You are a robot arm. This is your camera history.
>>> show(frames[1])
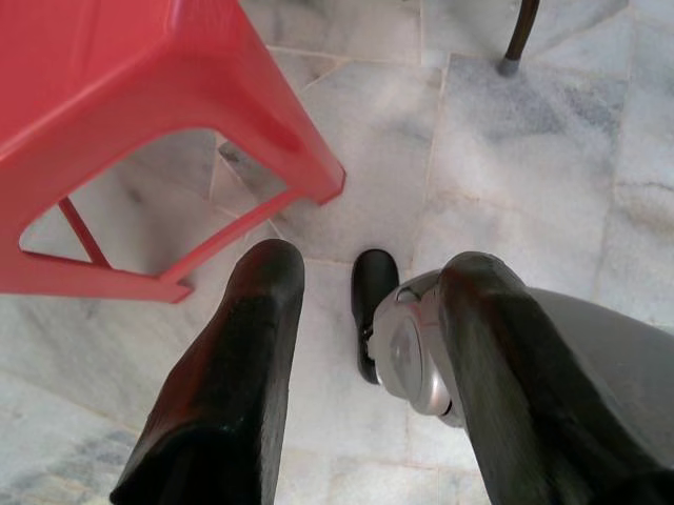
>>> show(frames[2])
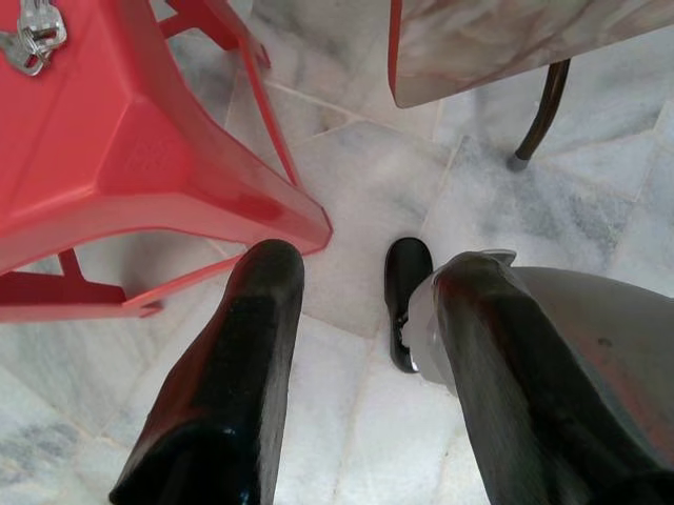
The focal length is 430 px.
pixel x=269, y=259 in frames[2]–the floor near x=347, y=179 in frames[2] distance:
57.3 cm
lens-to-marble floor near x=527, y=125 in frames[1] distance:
64.6 cm
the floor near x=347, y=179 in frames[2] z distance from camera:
65.4 cm
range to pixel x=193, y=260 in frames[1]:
53.5 cm
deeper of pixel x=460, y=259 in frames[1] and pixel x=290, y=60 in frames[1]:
Pixel x=290, y=60 in frames[1]
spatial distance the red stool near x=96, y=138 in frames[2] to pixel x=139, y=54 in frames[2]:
5.5 cm
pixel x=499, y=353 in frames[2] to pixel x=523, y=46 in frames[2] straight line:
35.0 cm
